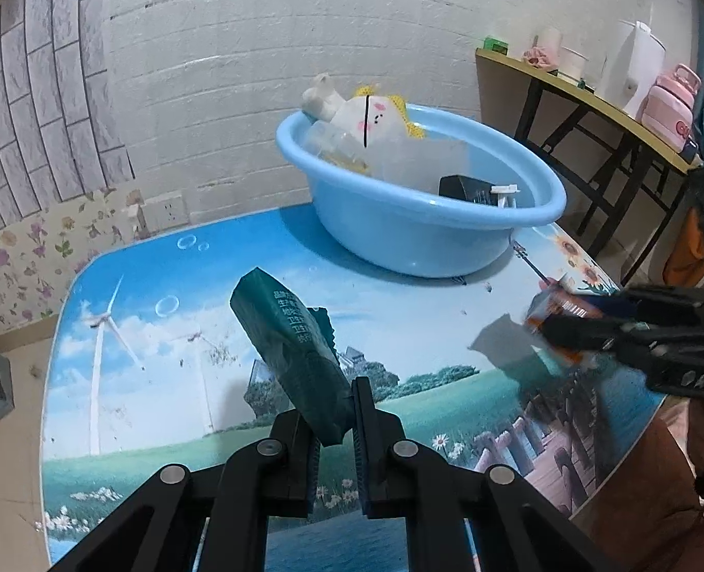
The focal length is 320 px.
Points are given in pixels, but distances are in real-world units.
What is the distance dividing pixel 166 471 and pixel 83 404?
0.176m

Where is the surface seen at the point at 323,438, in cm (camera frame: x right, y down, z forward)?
(-0.8, 4.3, 8.1)

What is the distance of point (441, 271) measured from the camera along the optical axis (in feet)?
0.779

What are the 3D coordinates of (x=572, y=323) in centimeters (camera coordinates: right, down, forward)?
(11.9, 1.8, 14.0)

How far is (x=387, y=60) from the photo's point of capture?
612 mm

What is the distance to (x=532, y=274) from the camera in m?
0.280

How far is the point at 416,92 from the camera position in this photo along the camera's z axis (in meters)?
0.699

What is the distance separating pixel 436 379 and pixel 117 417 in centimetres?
21.4

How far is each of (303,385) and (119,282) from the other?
0.252 meters

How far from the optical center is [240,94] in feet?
1.840

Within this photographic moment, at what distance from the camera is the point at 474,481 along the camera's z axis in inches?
2.52

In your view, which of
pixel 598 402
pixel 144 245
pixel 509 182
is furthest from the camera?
pixel 509 182

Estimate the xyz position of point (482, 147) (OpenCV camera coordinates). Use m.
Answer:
(0.150, -0.159, 0.316)

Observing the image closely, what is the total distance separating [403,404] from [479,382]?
5.7cm

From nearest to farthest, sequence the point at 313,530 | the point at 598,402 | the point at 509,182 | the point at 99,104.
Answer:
the point at 313,530 → the point at 598,402 → the point at 509,182 → the point at 99,104

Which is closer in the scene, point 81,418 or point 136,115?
point 81,418

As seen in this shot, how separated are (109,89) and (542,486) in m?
0.853

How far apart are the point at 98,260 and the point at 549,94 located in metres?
1.262

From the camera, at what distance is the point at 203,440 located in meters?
0.152

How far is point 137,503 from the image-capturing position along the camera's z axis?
4.5 centimetres

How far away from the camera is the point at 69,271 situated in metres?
0.637

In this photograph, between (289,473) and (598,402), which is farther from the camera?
(598,402)

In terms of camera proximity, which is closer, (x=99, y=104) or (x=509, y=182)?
(x=509, y=182)
